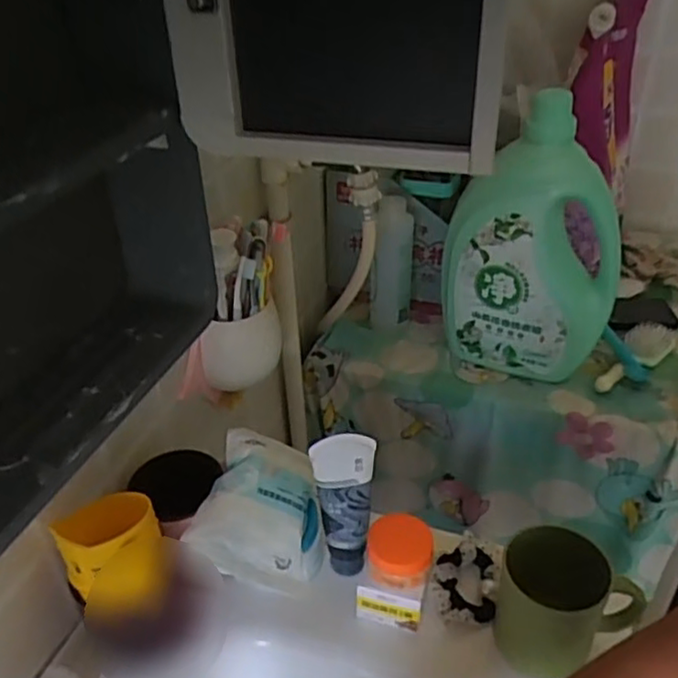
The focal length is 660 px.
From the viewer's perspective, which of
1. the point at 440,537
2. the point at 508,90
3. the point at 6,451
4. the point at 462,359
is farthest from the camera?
the point at 462,359

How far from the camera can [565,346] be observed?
0.878 m

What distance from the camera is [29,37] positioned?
18.56 inches

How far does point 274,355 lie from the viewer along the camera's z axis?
0.749m

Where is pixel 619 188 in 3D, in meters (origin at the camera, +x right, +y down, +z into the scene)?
(0.501, -0.269, 1.184)

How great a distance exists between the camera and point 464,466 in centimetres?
97.3

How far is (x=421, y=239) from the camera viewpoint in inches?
39.63

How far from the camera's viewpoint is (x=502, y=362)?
3.048 ft

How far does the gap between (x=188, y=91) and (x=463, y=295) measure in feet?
1.750

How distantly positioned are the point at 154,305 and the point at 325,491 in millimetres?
222

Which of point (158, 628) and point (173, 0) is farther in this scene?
point (158, 628)

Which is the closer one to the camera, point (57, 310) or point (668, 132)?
point (57, 310)

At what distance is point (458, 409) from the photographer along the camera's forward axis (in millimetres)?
916

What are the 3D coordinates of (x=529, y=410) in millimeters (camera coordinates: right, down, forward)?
(251, 95, 877)

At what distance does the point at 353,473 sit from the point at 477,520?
1.551 ft

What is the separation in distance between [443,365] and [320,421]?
20.4 centimetres

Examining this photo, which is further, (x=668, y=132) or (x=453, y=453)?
(x=668, y=132)

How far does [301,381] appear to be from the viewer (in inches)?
38.66

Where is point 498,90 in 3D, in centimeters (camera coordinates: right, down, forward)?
(20.9, -32.4, 86.6)

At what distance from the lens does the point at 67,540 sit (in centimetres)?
50.6

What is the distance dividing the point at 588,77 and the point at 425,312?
0.409 metres

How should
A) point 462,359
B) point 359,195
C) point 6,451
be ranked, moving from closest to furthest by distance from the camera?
point 6,451
point 359,195
point 462,359

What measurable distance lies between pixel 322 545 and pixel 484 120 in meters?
0.618
